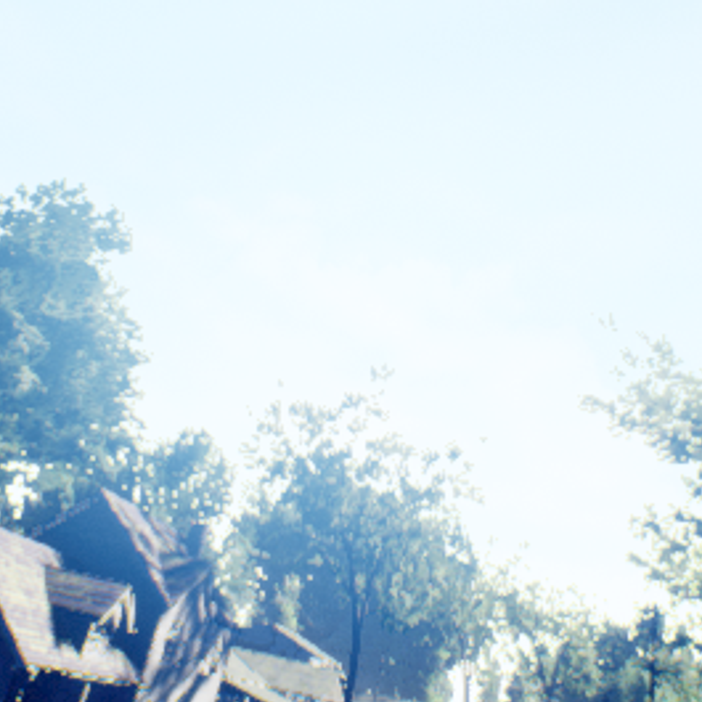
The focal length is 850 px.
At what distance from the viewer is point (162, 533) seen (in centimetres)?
5149

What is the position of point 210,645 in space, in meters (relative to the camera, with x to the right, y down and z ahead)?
(-7.48, 15.28, 49.94)

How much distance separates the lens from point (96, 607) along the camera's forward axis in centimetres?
3806

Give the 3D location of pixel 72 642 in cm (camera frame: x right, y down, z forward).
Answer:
(-1132, 1143, 3802)

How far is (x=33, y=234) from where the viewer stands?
6655cm

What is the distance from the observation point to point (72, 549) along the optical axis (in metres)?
46.0

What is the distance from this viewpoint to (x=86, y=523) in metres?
46.4

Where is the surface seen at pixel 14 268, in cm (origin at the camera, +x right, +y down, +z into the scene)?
(-2530, -679, 6506)

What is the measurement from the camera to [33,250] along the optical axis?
222 ft

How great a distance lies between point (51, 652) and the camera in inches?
1401

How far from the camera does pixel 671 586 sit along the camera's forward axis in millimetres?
57651

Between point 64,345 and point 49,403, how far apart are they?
5191 mm

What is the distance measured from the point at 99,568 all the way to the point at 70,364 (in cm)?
3102

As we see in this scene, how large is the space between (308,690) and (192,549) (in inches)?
903

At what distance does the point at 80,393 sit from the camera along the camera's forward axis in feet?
242

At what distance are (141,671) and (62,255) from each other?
123 ft

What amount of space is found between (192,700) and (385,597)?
62.9ft
